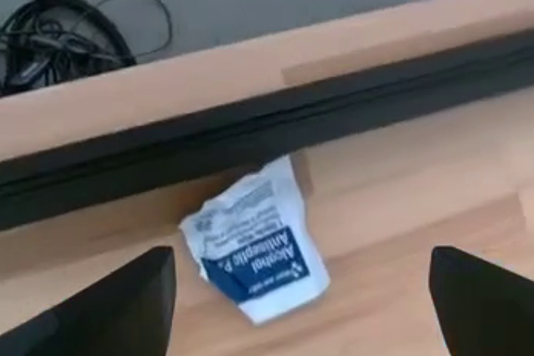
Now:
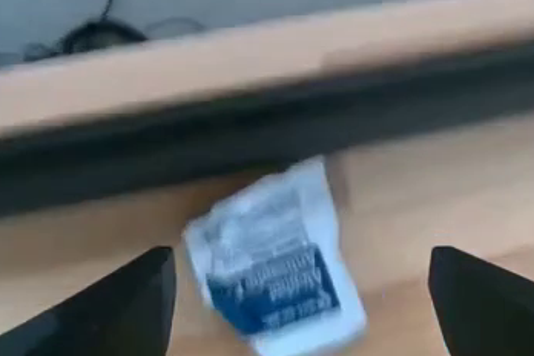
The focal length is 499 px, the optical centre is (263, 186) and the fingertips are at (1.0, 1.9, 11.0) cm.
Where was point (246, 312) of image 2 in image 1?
[236, 283]
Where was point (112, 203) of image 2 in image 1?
[113, 204]
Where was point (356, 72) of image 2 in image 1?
[314, 84]
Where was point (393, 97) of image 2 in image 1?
[343, 105]
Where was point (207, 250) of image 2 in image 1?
[201, 238]
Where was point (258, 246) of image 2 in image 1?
[242, 232]
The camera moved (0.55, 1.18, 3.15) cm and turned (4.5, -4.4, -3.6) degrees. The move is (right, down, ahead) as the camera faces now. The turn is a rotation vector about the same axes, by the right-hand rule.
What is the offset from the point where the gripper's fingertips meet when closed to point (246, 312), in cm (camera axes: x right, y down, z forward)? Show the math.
Same point in image 1: (236, 283)
Lens distortion: small
Without the rotation = (236, 283) rotated by (-4.5, 4.4, 3.6) degrees = (267, 323)
Shift in x = 267 - 246 = 21 px
Pixels from centre = 267 - 263 = 4 px
Depth = (focal length × move right - pixels from centre × move ahead) / shift = (499 × 0.55 - 4 × 3.15) / 21 = (274.45 - 12.6) / 21 = 261.85 / 21 = 12.5 cm
Right of the camera = (x - centre x) × depth / focal length = (246 - 263) × 12.5 / 499 = -0.4 cm
Down from the camera = (y - centre y) × depth / focal length = (312 - 186) × 12.5 / 499 = 3.2 cm
Offset = (right, down, depth) - fingertips = (-0.4, 3.2, 12.5) - (1.0, 1.9, 11.0) = (-1.4, 1.3, 1.5) cm
Between the fingers? maybe
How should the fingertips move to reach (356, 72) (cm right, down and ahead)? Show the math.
Same point in image 1: (314, 84)
Lens distortion: small
Without the rotation = (314, 84) rotated by (-4.5, 4.4, 3.6) degrees = (357, 128)
Shift in y = 128 - 72 = 56 px
Pixels from centre = 128 - 186 = -58 px
Depth = (focal length × move down - pixels from centre × move ahead) / shift = (499 × 1.18 - (-58) × 3.15) / 56 = (588.82 - (-182.7)) / 56 = 771.52 / 56 = 13.8 cm
Right of the camera = (x - centre x) × depth / focal length = (356 - 263) × 13.8 / 499 = 2.6 cm
Down from the camera = (y - centre y) × depth / focal length = (72 - 186) × 13.8 / 499 = -3.2 cm
Offset = (right, down, depth) - fingertips = (2.6, -3.2, 13.8) - (1.0, 1.9, 11.0) = (1.6, -5.1, 2.8) cm
Between the fingers? no
